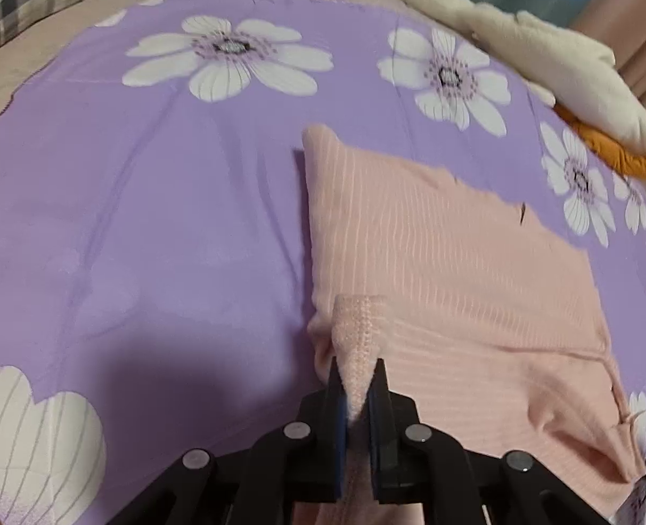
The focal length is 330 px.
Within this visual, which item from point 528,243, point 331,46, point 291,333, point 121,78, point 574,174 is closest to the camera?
point 291,333

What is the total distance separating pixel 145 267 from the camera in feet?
0.521

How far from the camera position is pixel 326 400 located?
0.092 metres

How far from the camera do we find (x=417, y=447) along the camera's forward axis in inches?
2.66

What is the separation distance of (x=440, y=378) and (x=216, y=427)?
4.86 inches

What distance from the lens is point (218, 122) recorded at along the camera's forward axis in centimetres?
23.6

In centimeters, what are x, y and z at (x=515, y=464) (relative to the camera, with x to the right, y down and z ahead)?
(4.4, 4.7, 5.5)

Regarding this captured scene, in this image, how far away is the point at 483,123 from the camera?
404 mm

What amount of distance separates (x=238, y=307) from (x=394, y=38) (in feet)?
1.597

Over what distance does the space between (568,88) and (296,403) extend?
0.753m

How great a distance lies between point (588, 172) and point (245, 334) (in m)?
0.657

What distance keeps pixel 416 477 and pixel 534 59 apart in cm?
76.8

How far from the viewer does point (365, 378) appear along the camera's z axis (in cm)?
10.3

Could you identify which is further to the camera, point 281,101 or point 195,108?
point 281,101

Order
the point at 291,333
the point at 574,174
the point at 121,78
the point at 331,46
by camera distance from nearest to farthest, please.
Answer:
the point at 291,333
the point at 121,78
the point at 331,46
the point at 574,174

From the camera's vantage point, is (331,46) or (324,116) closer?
(324,116)

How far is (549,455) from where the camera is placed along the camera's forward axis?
0.155 meters

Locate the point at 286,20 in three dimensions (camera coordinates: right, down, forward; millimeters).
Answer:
(-69, -372, 401)

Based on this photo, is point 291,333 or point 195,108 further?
point 195,108

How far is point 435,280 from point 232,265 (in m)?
0.126

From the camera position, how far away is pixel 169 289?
157mm

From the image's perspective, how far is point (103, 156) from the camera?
18.4cm

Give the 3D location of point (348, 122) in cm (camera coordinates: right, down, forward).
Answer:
(2.2, -13.6, 29.7)
